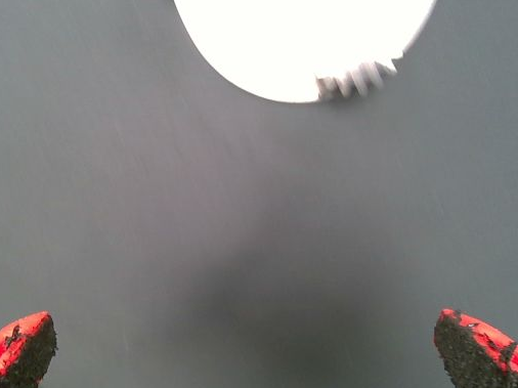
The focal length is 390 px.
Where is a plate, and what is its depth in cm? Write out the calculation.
Position in the image: (289, 44)
Edges: (193, 42), (413, 42)
Apparent size = 413 - 193 = 220 px
Physical size ≈ 11.4 cm
Depth = focal length · physical size / apparent size = 390 · 11.4 / 220 = 20.2 cm
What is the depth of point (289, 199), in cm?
23.4
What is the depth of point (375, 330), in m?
0.254
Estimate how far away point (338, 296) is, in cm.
25.1
